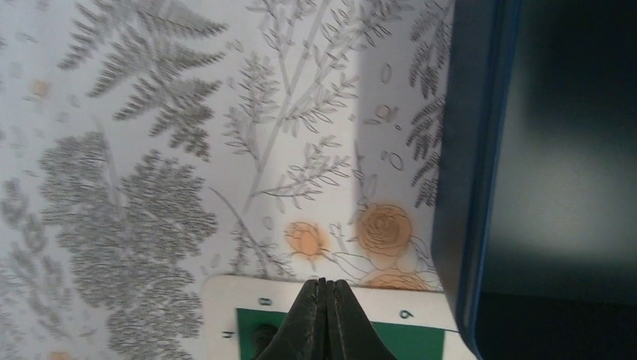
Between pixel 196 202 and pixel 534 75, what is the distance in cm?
16.6

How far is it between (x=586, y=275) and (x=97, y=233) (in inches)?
9.91

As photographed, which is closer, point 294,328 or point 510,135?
point 294,328

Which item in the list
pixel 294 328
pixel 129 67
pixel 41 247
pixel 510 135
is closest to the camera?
pixel 294 328

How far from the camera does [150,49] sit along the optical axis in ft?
0.512

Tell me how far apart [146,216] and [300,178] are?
90mm

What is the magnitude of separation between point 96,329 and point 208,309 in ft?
0.269

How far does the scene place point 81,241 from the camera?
0.617 ft

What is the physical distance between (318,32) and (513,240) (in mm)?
128

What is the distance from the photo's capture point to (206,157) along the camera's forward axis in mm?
164

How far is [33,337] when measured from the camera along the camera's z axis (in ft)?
0.692

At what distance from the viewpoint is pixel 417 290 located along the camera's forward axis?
0.529 ft

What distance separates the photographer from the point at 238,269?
175 mm

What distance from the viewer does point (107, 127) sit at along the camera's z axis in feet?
0.555

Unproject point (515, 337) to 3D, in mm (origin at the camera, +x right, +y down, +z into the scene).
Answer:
(73, 59, 120)

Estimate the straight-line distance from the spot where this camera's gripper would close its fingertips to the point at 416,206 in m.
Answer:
0.075

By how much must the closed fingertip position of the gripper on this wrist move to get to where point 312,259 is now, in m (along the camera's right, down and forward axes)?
(-0.005, 0.007, 0.072)

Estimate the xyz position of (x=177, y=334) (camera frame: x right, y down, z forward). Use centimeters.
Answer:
(-8.5, 9.2, 19.2)

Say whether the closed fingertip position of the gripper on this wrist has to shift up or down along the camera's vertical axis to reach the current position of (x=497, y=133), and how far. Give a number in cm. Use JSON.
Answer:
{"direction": "up", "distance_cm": 4.6}

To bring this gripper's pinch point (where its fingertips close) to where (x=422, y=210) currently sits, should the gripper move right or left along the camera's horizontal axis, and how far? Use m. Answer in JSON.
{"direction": "right", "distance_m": 0.046}

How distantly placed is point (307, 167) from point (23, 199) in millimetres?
171

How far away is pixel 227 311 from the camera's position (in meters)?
0.181

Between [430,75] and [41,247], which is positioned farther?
[41,247]

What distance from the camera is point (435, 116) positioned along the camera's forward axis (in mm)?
142

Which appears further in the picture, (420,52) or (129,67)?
(129,67)

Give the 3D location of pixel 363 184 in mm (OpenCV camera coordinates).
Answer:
(21, 2, 154)

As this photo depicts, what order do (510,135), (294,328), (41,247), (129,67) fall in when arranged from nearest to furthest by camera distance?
(294,328), (510,135), (129,67), (41,247)
